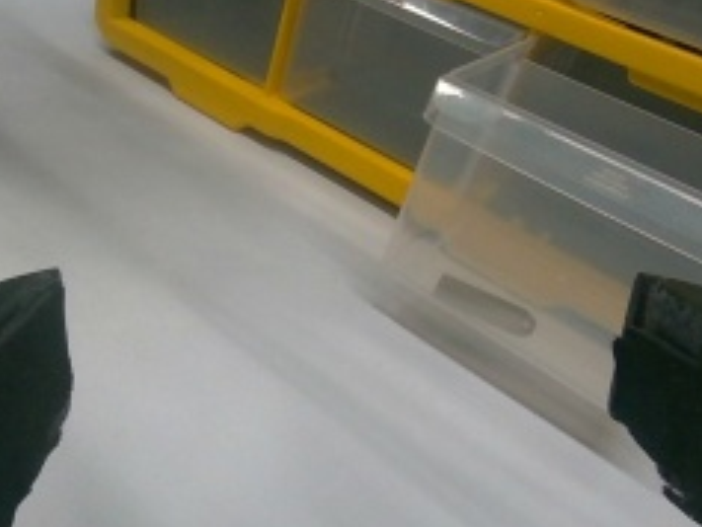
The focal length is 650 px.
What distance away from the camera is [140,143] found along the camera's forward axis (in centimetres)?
32.5

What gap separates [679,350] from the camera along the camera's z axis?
3.25 inches

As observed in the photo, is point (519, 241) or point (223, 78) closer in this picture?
point (519, 241)

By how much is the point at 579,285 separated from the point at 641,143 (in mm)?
71

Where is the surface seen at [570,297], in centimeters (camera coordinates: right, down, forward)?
(7.0, 1.1, 21.8)

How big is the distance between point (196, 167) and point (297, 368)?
0.139 m

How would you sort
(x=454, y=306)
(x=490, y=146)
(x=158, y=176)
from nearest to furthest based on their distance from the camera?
1. (x=490, y=146)
2. (x=454, y=306)
3. (x=158, y=176)

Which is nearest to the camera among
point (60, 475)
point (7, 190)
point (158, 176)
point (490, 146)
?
point (60, 475)

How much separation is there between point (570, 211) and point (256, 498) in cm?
12.8

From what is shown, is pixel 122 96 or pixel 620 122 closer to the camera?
pixel 620 122

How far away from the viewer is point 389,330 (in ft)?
0.865

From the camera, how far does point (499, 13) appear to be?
27.6cm

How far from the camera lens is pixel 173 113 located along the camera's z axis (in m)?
0.362

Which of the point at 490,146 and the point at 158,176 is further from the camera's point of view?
the point at 158,176

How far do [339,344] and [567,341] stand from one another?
0.080 m

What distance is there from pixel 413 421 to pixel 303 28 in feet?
0.687

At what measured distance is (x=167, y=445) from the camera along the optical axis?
7.40 inches

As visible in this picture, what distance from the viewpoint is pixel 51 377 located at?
75mm

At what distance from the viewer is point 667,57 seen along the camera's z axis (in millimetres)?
252

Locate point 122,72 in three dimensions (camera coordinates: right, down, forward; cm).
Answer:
(-14.2, -11.9, 38.8)

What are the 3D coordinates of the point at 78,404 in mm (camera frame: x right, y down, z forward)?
(-84, 43, 189)

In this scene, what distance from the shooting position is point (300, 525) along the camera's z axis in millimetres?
181

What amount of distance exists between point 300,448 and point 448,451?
2.05 inches
